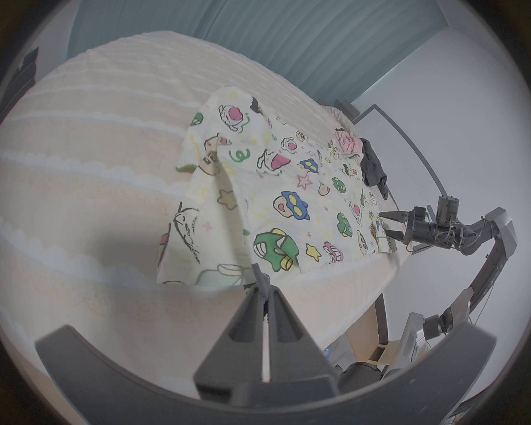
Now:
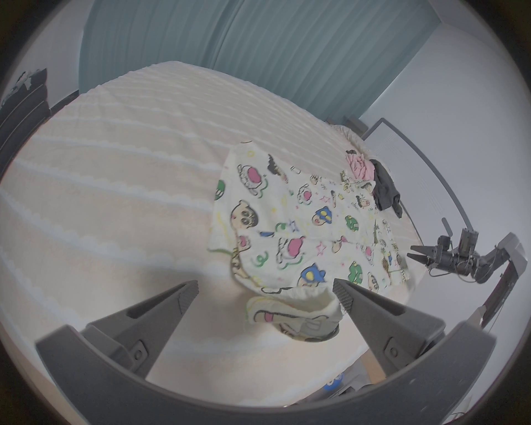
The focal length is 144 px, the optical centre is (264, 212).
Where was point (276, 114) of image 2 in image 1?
[266, 82]
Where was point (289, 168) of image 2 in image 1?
[274, 117]
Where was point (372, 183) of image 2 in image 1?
[360, 155]
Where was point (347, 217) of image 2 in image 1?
[334, 179]
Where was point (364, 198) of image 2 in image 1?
[352, 167]
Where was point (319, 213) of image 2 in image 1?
[303, 163]
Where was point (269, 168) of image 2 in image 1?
[252, 107]
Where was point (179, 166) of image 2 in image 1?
[158, 101]
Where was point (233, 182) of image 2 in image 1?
[212, 118]
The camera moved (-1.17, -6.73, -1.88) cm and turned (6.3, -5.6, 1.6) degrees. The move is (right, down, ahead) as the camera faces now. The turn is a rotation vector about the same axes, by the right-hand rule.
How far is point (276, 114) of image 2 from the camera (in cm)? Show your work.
In image 1: (266, 82)
Lens distortion: too large to triangulate
Depth by eye ≈ 56.0 cm
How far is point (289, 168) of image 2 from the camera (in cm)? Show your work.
In image 1: (274, 117)
Lens distortion: too large to triangulate
Depth by eye ≈ 29.6 cm
